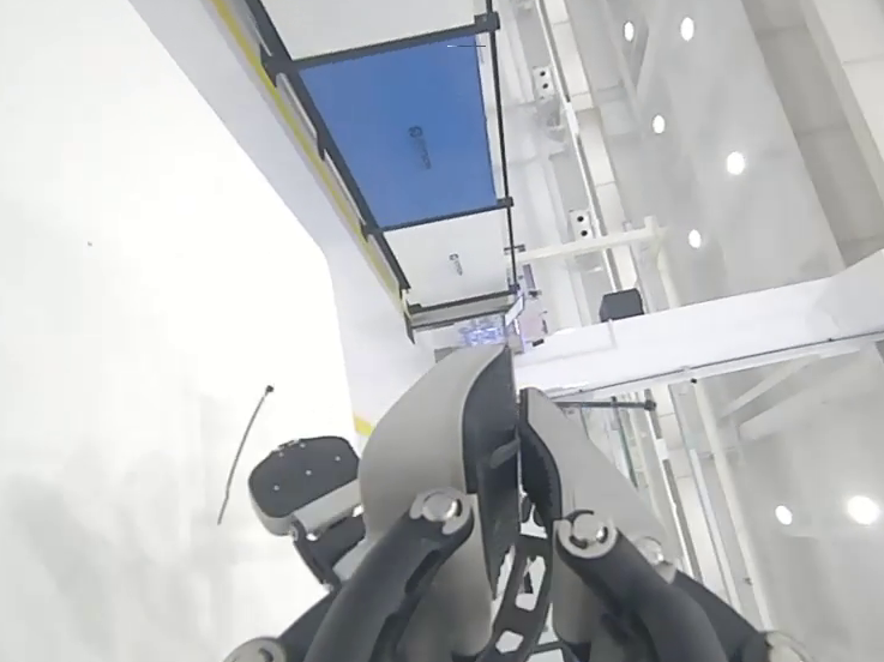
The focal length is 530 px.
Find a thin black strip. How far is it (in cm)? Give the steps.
Pixel: (479, 25)
Edges: (282, 70), (497, 22)
Apparent size = sqrt((497 - 282)^2 + (70 - 22)^2) = 220 px
Actual size ≈ 72.9 cm
Depth = focal length * actual size / apparent size = 530 * 72.9 / 220 = 175.6 cm
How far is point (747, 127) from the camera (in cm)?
362.9
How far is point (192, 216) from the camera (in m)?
0.41
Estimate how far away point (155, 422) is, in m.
0.33
